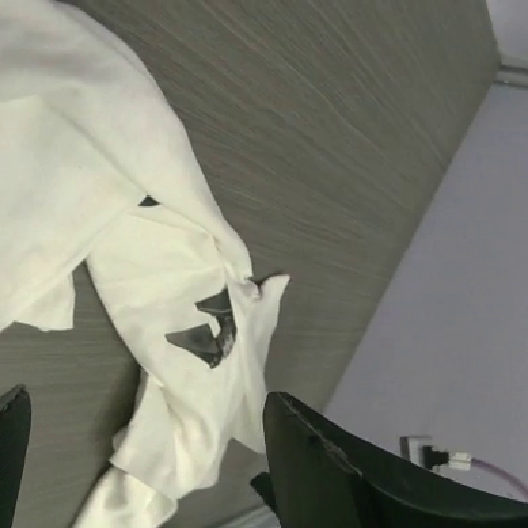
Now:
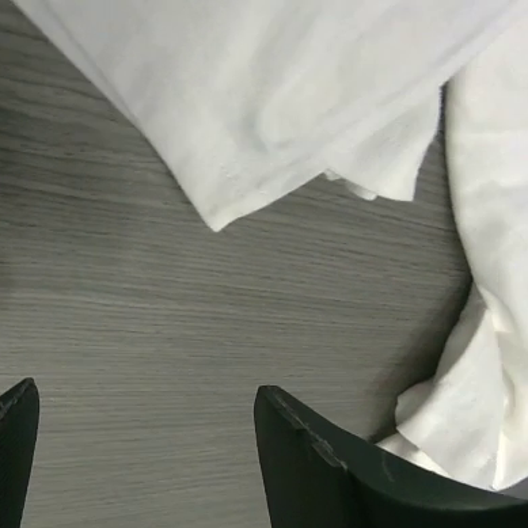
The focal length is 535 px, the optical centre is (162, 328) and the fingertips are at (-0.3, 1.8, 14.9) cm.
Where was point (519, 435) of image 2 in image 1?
[190, 450]
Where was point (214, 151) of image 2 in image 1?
out of view
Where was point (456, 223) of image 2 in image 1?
[115, 328]
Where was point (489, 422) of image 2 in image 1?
[165, 446]
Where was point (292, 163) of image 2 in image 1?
out of view
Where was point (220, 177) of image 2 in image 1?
out of view
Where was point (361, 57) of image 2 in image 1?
[19, 269]
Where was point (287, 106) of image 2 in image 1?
out of view
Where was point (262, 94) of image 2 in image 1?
out of view
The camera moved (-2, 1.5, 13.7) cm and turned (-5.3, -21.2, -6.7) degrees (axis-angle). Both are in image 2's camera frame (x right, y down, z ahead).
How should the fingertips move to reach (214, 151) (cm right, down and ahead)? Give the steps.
Match in image 1: out of view, so can't triangulate
Estimated depth ≈ 15.9 cm
Right of the camera = (x − centre x) × depth / focal length = (214 − 162) × 15.9 / 535 = 1.5 cm
Down from the camera = (y − centre y) × depth / focal length = (151 − 328) × 15.9 / 535 = -5.3 cm
From the fingertips = (right, down, depth) − fingertips = (1.5, -5.3, 15.9) − (-0.3, 1.8, 14.9) = (1.8, -7.1, 1.0) cm
Would closing now pinch that exact spot? no
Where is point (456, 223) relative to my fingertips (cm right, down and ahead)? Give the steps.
Match in image 1: (115, 328)
Lens distortion: small
Without the rotation = (115, 328) rotated by (5.3, 21.2, 6.7) degrees = (321, 283)
Shift in x = 321 − 456 = -135 px
Pixels from centre = 321 − 162 = 159 px
Depth = (focal length × move right − pixels from centre × move ahead) / shift = (535 × (-2) − 159 × 13.7) / (-135) = (-1070 − 2178.3) / (-135) = -3248.3 / (-135) = 24.1 cm
Right of the camera ≈ 13.4 cm
Down from the camera ≈ -4.8 cm
From the fingertips = (right, down, depth) − fingertips = (13.4, -4.8, 24.1) − (-0.3, 1.8, 14.9) = (13.7, -6.6, 9.2) cm
Would closing now pinch that exact spot? no
